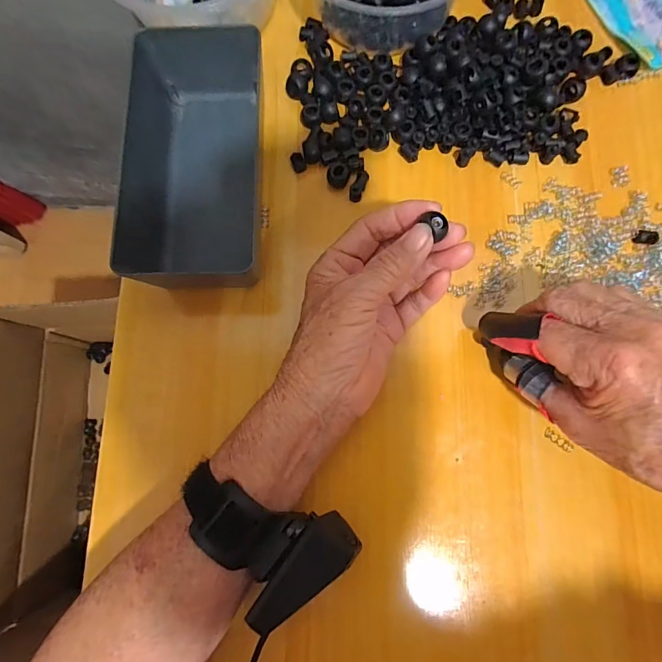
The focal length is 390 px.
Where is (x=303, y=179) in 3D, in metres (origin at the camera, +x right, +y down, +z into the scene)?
(-0.021, -0.119, 0.310)

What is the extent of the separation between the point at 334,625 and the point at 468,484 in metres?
0.12

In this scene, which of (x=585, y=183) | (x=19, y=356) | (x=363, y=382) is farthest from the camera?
(x=19, y=356)

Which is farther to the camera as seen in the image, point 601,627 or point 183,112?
point 183,112

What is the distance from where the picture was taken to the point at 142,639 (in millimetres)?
192

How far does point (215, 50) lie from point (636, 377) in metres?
0.35

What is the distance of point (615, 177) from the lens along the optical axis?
301 millimetres

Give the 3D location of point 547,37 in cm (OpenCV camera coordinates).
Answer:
(17.6, -23.8, 32.0)

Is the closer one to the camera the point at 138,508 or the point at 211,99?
the point at 138,508

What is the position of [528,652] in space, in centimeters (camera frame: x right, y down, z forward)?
(12.0, 19.6, 24.0)

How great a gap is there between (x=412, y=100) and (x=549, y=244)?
15.2cm

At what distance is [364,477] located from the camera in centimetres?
26.3

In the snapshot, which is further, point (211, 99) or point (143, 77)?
point (211, 99)

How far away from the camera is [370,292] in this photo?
0.22 metres

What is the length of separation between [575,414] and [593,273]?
12.9cm

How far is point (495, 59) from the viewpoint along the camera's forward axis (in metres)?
0.30

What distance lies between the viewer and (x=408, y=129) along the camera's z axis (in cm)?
30.3

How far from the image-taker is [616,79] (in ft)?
1.03

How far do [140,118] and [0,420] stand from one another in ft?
1.73

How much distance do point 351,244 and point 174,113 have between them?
19.8 centimetres

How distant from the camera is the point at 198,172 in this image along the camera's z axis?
0.31m

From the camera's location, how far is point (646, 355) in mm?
178

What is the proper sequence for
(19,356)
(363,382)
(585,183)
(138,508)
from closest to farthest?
(363,382), (138,508), (585,183), (19,356)
